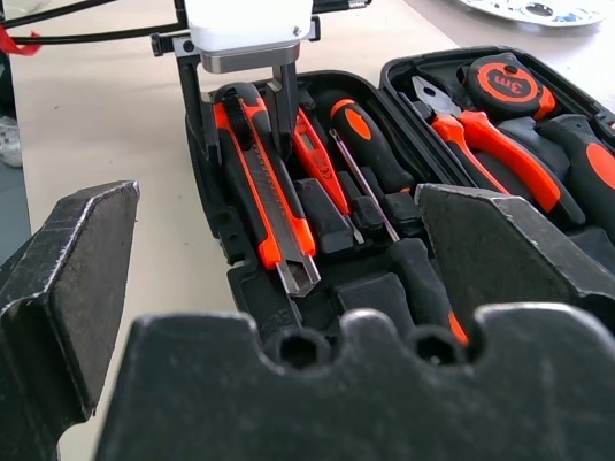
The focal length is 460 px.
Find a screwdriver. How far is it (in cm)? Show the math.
Location: (354, 124)
Endpoints: (355, 158), (385, 138)
Apparent size = √((385 − 355)² + (158 − 138)²) = 36 px
Physical size ≈ 2.2 cm
Depth = focal length × physical size ÷ apparent size = 460 × 2.2 ÷ 36 = 28.1 cm
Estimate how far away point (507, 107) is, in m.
0.314
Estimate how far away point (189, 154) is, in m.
0.314
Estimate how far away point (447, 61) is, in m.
0.354
